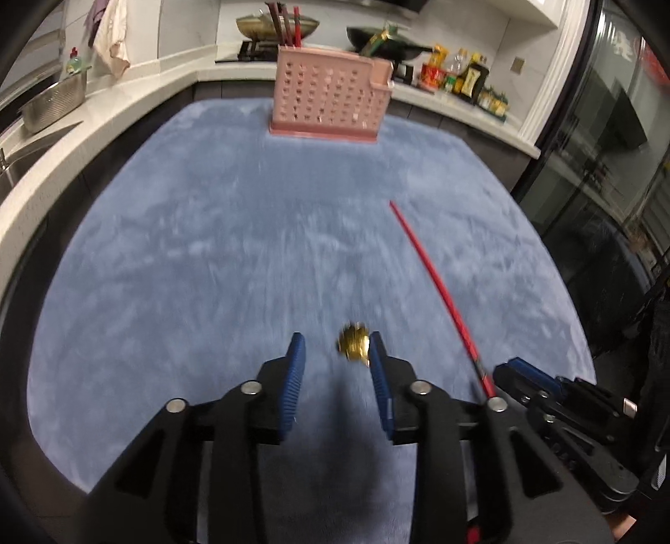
depth to the surface at (120, 252): 18.7 cm
straight-line distance the surface at (211, 273) to the surface at (150, 245): 7.7 cm
range to the surface at (150, 245): 20.0 cm
the surface at (184, 302) distance to camera: 17.8 cm
the surface at (379, 451) depth: 14.3 cm
sensor-to-surface at (422, 60) distance: 93.7 cm
depth to the surface at (211, 273): 19.9 cm
the surface at (461, 295) depth (from camera): 23.8 cm
